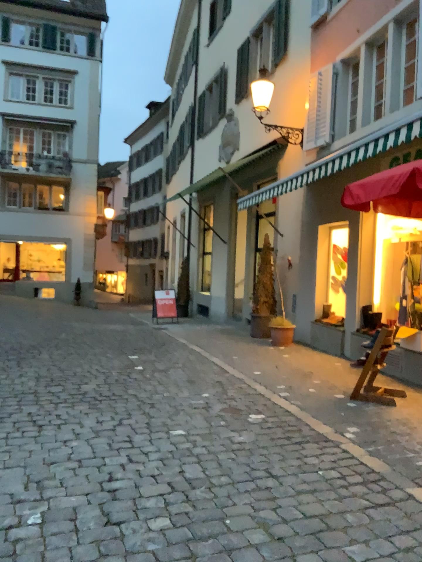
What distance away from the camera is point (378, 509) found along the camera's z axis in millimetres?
2654

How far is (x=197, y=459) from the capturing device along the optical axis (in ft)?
10.5

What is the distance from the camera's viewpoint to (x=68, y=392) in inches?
183

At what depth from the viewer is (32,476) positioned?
285 centimetres

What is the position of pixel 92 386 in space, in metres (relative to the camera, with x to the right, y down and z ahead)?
(-1.24, 1.18, 4.93)

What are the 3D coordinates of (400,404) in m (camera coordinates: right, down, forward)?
(1.87, 1.27, 4.59)

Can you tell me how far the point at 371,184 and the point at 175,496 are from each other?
2.28m

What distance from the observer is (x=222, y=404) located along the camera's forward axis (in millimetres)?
4543

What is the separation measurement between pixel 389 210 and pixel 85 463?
8.82 ft

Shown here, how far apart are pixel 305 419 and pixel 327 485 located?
1.28 metres

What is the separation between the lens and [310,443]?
3.60 meters

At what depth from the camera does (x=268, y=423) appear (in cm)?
403

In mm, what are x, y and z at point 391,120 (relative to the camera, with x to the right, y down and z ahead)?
(1588, -1353, 4102)

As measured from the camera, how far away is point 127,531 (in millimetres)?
2316

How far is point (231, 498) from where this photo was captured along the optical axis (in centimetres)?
268

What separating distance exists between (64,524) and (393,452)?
2383 mm
